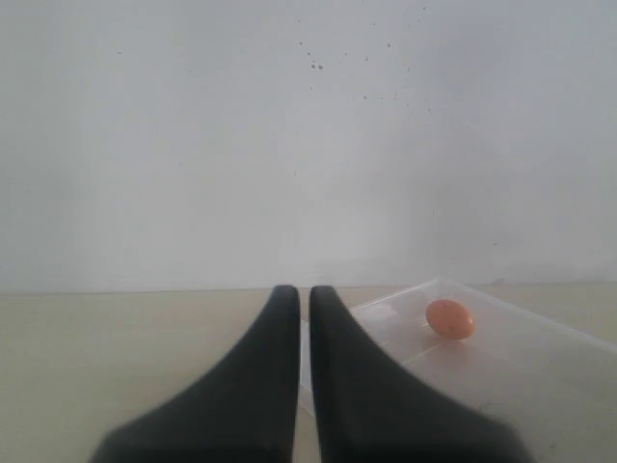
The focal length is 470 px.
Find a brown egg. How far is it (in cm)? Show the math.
Location: (448, 317)
Opposite edges: (426, 319), (472, 319)
Span in pixels = 472 - 426 = 46 px
Physical span ~ 5.3 cm
Distance from the camera = focal length * physical span / span in pixels = 470 * 5.3 / 46 = 54.2 cm
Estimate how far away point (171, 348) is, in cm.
55.6
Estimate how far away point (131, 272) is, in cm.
69.9
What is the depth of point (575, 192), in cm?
73.0
